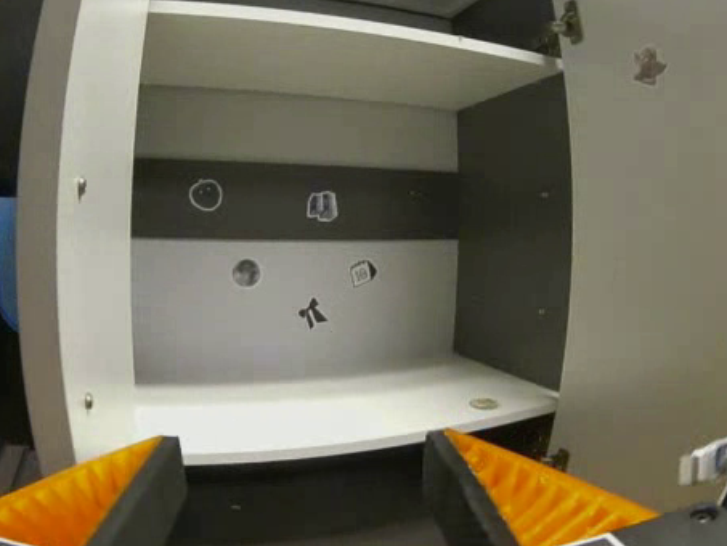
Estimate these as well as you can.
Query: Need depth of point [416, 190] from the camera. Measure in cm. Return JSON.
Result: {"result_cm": 77.3}
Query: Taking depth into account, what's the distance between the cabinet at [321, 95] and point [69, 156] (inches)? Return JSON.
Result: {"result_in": 23.1}
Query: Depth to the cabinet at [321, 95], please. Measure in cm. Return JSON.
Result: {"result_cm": 68.7}
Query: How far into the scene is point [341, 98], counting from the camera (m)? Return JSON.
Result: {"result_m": 0.705}
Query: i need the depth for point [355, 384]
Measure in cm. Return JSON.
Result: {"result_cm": 63.5}
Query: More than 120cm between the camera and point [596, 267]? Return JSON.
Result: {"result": false}
